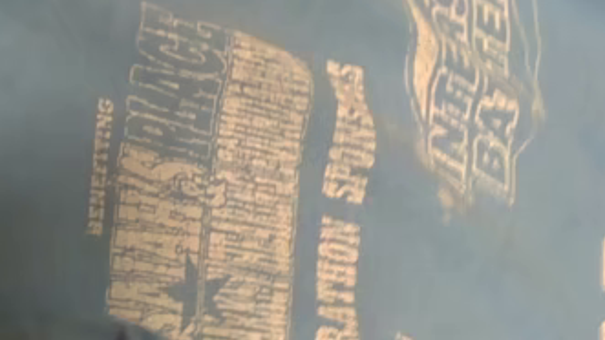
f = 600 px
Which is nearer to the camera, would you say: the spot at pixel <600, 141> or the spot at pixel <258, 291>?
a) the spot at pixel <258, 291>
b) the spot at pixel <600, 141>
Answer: a)
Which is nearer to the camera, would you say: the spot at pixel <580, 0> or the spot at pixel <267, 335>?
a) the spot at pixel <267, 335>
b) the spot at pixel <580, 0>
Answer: a)
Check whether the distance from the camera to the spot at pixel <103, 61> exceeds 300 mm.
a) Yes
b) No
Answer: b)
